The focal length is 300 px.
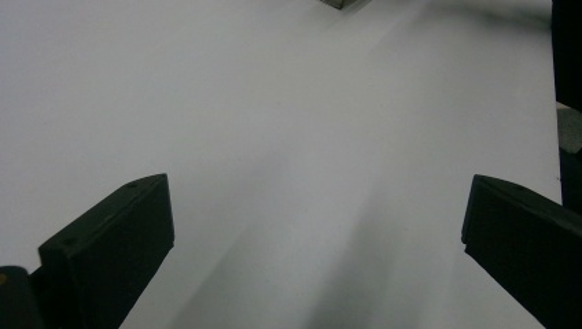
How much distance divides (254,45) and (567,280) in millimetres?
221

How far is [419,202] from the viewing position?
0.161m

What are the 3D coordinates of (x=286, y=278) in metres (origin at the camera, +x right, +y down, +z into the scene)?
(-0.002, 0.048, 0.126)

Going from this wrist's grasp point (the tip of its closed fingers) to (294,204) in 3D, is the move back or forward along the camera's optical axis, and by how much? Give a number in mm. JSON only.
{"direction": "forward", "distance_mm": 35}

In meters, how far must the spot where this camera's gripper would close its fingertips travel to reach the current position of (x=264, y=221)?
0.040

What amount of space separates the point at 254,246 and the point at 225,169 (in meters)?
0.045

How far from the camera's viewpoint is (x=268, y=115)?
0.184m

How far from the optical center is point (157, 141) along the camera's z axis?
16.0 cm

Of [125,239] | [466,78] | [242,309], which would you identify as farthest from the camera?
[466,78]

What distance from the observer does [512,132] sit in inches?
8.28

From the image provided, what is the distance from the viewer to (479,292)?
0.134 meters

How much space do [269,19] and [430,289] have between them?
235 mm

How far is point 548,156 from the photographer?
199 millimetres

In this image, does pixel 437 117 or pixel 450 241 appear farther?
pixel 437 117

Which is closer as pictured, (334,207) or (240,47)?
(334,207)

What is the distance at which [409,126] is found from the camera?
198mm

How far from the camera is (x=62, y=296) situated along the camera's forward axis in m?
0.054

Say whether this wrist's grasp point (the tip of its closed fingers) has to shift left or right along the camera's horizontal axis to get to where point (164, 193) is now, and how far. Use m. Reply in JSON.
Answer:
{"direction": "left", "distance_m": 0.044}

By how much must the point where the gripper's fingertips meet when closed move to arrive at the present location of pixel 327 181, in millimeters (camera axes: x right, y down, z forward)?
(10, 2, 47)

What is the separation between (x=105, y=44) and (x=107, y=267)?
19.9cm

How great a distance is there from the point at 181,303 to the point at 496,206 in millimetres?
111

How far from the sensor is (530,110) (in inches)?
9.07

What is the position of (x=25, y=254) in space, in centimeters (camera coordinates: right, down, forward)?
(-10.5, 3.5, 11.7)

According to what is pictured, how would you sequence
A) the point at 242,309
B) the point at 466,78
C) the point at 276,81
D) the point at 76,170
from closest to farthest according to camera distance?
the point at 242,309 < the point at 76,170 < the point at 276,81 < the point at 466,78

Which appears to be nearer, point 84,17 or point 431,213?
point 431,213

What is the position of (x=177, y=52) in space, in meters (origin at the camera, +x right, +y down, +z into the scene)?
(-0.080, -0.079, 0.210)
